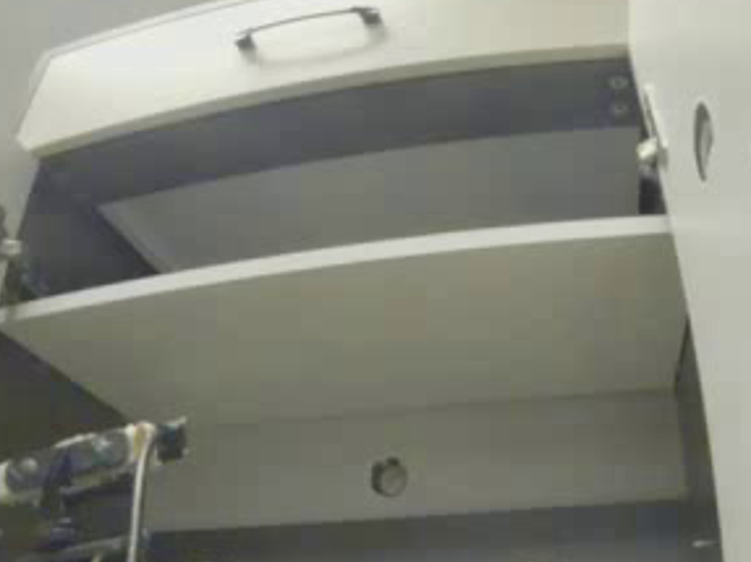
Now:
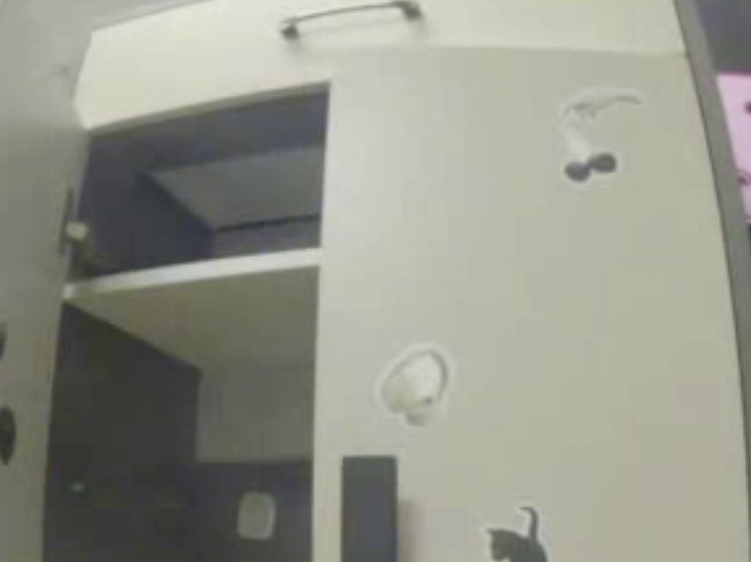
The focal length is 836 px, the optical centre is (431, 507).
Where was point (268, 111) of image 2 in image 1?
[218, 124]
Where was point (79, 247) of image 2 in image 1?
[13, 268]
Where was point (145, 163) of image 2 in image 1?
[95, 194]
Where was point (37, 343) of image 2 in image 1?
out of view
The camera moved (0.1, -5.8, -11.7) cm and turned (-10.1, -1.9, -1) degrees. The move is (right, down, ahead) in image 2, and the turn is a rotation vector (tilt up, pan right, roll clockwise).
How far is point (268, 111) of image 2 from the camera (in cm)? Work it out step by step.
Match in image 1: (218, 124)
Lens distortion: too large to triangulate
Estimated depth ~ 63.4 cm
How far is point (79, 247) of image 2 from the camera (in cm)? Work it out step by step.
Match in image 1: (13, 268)
Lens distortion: too large to triangulate
Estimated depth ~ 62.6 cm
